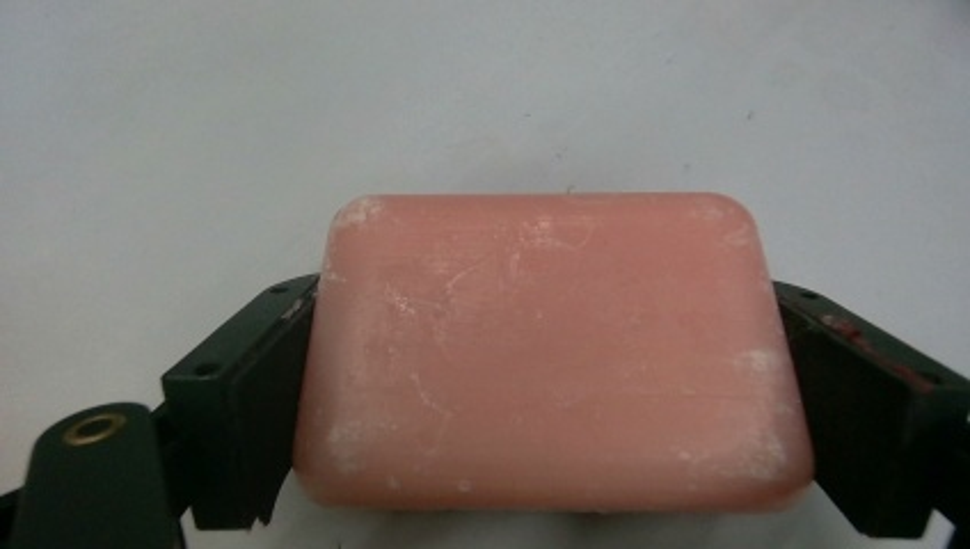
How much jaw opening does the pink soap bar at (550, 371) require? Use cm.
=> approx. 5 centimeters
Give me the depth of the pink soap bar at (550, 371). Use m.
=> approx. 0.07 meters
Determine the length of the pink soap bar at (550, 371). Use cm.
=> approx. 7 centimeters
